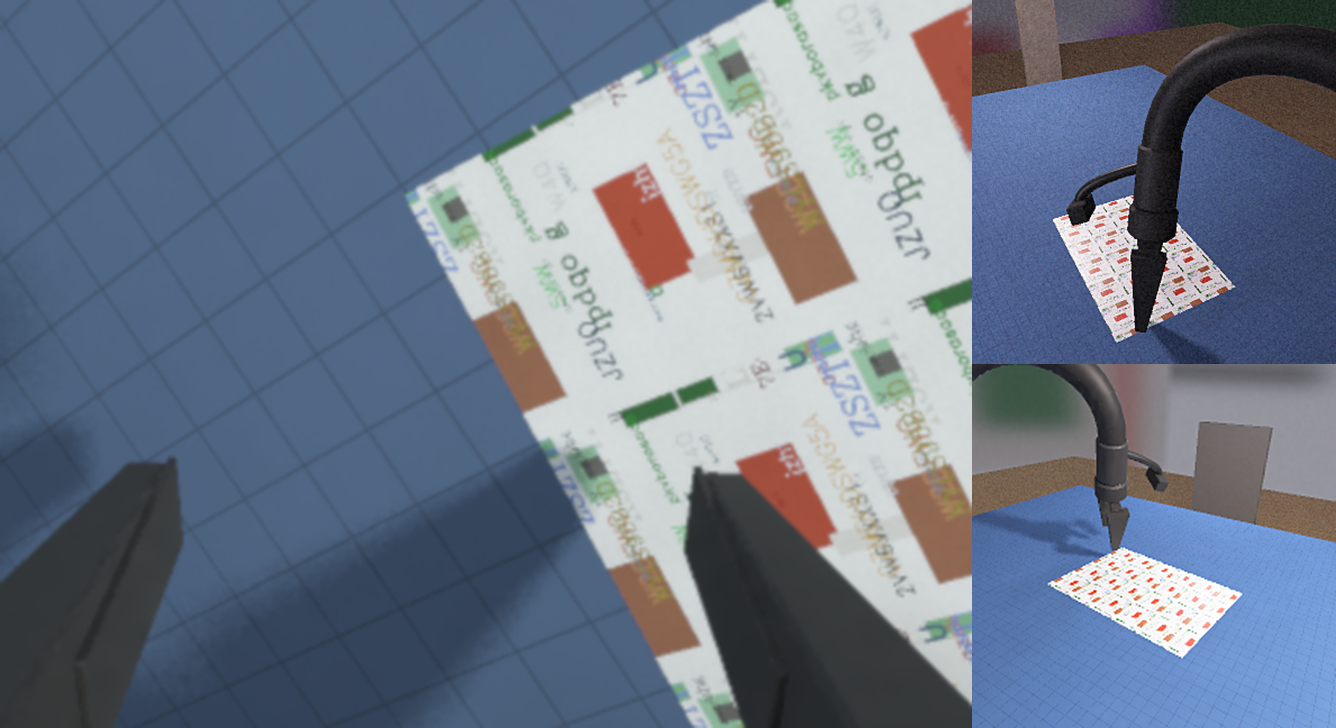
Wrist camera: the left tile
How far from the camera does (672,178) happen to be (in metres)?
0.165

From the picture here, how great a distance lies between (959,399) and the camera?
0.164 metres

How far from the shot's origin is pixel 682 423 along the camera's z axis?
0.179 metres

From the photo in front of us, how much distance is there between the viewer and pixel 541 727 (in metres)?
0.212

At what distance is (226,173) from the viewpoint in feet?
0.622

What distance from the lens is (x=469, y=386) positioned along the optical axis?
19.0 cm

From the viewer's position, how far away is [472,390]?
19.0 cm
